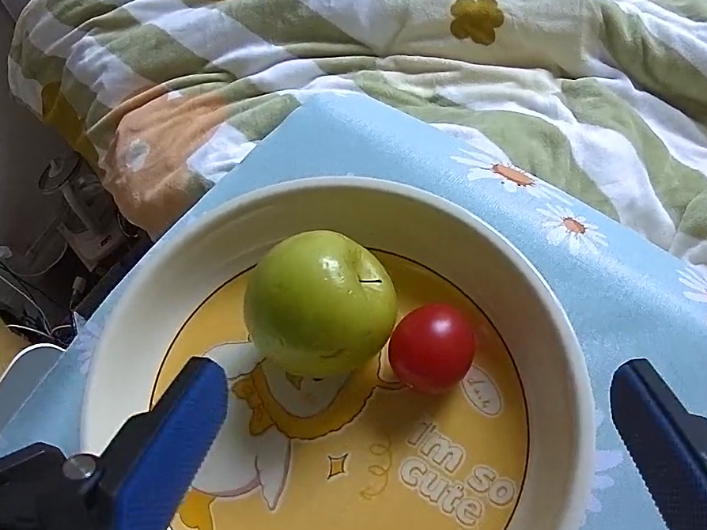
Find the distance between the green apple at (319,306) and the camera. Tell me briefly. In camera coordinates, the green apple at (319,306) has a depth of 15.4 cm.
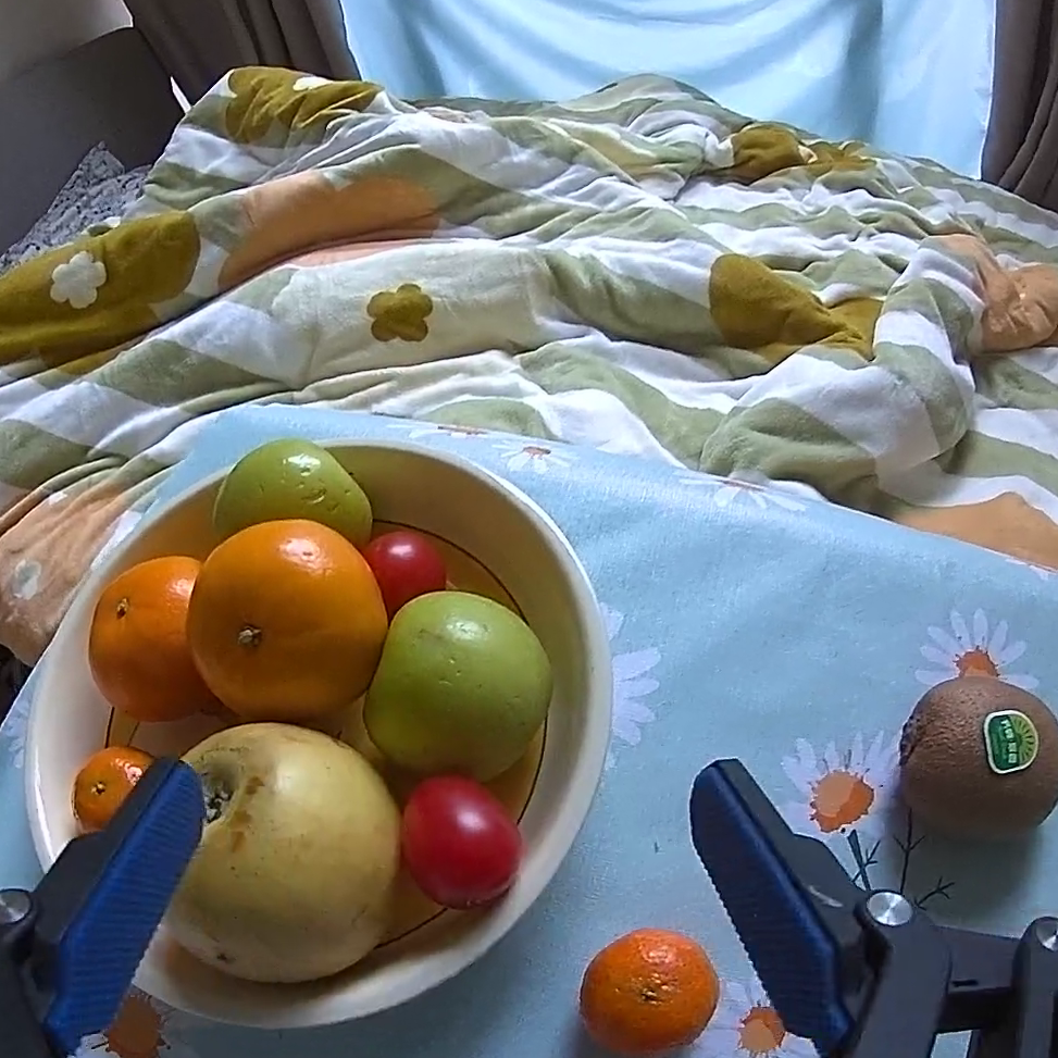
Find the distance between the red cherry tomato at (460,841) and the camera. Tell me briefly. In camera coordinates, the red cherry tomato at (460,841) has a depth of 14.7 cm.
